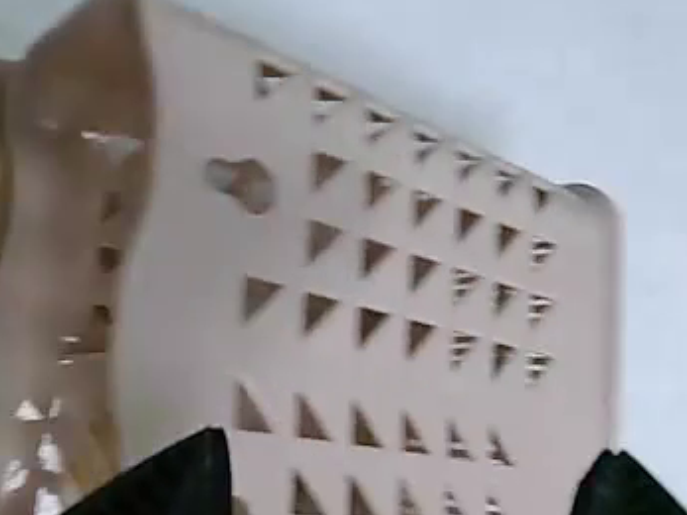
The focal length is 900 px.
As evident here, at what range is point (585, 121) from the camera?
1.157 ft

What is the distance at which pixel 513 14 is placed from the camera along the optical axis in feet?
1.153

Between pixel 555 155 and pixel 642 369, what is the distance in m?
0.085

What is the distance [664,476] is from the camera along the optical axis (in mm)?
336

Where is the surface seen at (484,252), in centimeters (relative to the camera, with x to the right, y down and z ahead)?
(3.8, -0.1, 24.9)

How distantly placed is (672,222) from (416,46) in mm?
119

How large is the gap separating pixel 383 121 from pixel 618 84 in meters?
0.164

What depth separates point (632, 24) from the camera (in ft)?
1.206

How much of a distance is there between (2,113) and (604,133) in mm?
225

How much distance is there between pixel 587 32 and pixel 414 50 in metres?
0.072

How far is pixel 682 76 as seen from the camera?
37.0cm

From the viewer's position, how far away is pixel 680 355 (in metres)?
0.347

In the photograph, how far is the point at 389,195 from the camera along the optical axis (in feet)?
0.747

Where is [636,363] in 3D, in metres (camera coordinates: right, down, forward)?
(0.107, 0.039, 0.340)

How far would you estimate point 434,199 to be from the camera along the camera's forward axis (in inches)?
9.39

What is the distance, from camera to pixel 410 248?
231 mm

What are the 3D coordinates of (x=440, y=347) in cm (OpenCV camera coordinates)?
(2.5, 2.3, 23.3)

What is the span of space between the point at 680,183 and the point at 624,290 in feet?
0.164
